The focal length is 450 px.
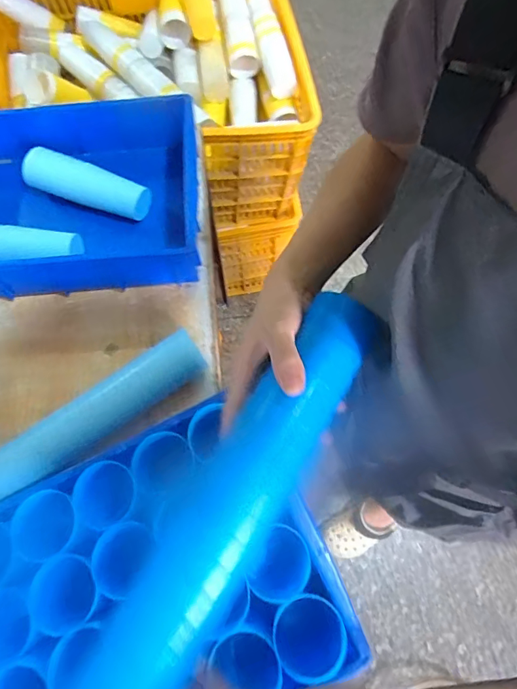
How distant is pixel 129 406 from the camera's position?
0.563 meters

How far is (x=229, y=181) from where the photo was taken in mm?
952

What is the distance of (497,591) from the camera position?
119.7cm

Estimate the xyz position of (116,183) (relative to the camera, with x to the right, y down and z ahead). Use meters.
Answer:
(-0.214, -0.245, 0.642)

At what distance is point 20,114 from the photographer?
2.040ft

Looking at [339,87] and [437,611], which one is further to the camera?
[339,87]

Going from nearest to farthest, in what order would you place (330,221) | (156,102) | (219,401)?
(330,221)
(219,401)
(156,102)

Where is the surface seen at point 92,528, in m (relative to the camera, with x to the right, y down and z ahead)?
(-0.164, 0.179, 0.458)

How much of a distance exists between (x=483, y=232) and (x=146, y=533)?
397mm

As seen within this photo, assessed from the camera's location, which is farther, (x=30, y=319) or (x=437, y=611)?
(x=437, y=611)

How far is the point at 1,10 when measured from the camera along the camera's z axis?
817 millimetres

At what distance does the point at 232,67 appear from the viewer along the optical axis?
85.6 centimetres

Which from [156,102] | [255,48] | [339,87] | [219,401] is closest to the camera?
[219,401]

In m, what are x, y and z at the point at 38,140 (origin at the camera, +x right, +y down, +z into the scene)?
(-0.348, -0.325, 0.662)

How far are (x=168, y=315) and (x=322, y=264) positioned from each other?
0.295 meters

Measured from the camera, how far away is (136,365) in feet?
1.845

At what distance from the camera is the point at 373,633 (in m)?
1.181

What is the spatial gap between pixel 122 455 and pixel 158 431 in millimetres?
43

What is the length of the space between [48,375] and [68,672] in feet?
1.088

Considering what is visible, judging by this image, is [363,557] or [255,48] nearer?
[255,48]

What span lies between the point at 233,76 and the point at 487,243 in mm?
841

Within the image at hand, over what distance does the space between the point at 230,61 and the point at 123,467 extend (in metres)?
0.798

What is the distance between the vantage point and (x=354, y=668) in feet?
1.369
